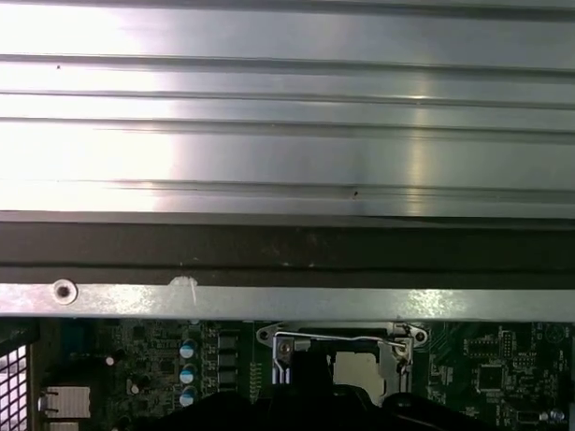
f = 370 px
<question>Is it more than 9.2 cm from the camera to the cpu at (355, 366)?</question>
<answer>Yes.</answer>
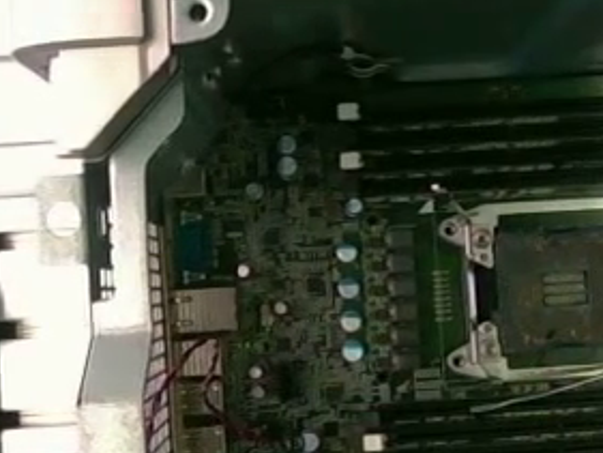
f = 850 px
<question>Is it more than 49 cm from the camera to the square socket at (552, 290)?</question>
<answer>No.</answer>
